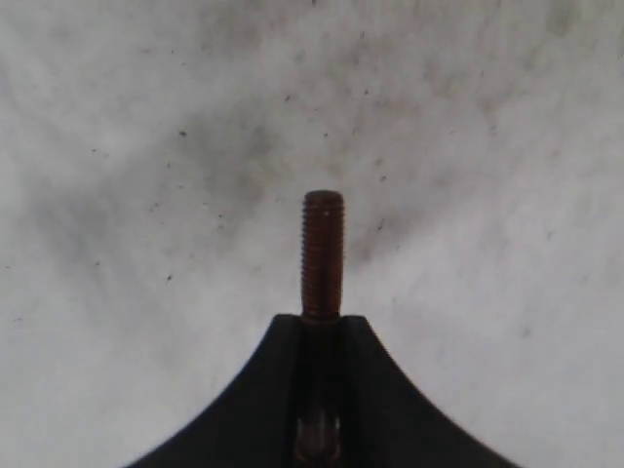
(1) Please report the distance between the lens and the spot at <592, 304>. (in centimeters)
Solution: 23 cm.
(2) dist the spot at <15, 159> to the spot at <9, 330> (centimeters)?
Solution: 6 cm.
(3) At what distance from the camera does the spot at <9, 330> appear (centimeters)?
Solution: 17 cm.
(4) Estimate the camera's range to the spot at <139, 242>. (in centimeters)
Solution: 18 cm.
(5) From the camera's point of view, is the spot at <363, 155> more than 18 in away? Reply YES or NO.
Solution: NO.
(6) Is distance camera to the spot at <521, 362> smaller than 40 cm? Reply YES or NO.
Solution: YES.
